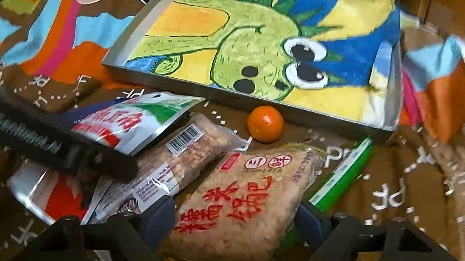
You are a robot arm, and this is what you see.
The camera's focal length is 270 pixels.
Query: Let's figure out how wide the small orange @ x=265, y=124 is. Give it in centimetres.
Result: 3.5 centimetres
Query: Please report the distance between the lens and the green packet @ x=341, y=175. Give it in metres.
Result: 0.197 metres
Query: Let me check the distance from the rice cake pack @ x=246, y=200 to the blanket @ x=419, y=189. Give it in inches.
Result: 5.4 inches
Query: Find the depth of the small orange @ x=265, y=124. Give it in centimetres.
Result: 23.7 centimetres
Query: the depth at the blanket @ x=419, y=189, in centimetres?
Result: 16.0 centimetres
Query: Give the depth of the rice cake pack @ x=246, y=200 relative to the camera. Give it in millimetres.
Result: 133 millimetres
